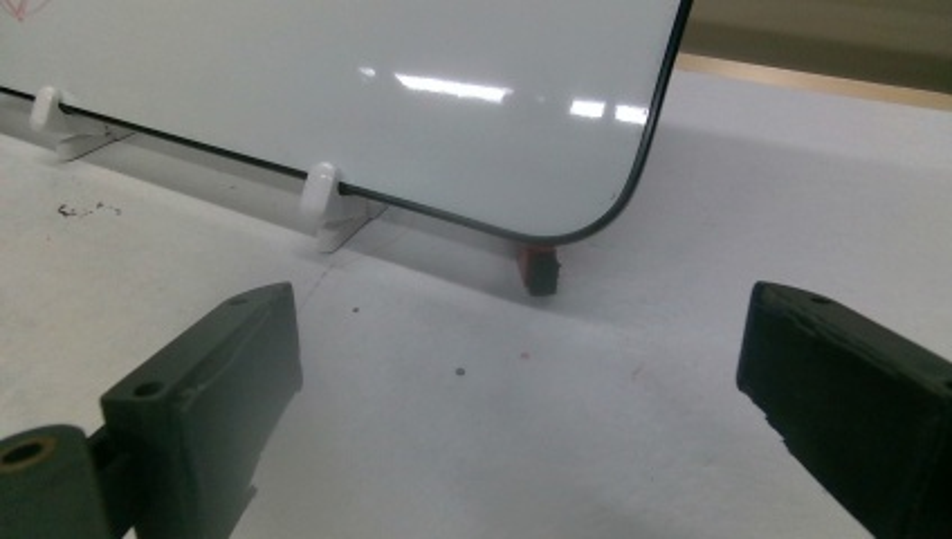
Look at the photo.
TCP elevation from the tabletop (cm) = 5.0
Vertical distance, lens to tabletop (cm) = 13.2
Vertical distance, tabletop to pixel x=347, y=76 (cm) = 5.7
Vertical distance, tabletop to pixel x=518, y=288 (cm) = 0.0
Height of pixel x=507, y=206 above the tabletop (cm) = 3.2
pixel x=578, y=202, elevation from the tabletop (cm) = 3.7
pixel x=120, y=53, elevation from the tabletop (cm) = 4.8
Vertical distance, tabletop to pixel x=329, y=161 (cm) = 3.1
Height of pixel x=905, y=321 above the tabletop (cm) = 0.0
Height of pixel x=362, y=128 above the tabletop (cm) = 4.3
